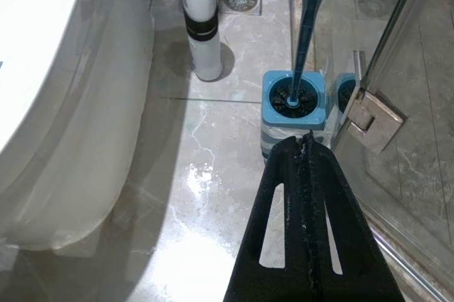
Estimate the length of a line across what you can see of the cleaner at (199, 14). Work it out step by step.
Physical span ~ 5.4 cm
Edges: (185, 16), (216, 13)
Span in the image = sqrt((216 - 185)**2 + (16 - 13)**2) = 31 px
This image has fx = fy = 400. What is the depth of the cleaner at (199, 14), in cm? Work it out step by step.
Distance = focal length * physical span / span in the image = 400 * 5.4 / 31 = 69.7 cm
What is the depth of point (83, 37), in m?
0.42
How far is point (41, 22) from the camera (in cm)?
38.3
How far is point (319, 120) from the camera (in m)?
0.61
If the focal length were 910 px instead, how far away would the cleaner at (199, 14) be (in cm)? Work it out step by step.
Distance = focal length * physical span / span in the image = 910 * 5.4 / 31 = 158.5 cm
